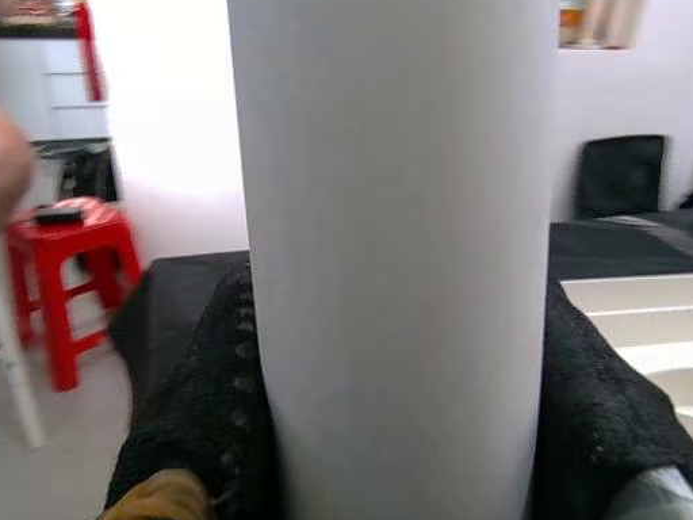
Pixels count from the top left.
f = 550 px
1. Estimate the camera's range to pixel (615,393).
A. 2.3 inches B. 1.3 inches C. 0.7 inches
A
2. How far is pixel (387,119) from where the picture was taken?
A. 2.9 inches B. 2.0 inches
B
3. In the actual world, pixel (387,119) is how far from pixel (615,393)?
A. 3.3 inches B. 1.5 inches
B
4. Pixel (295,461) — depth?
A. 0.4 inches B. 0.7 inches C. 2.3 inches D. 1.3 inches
C
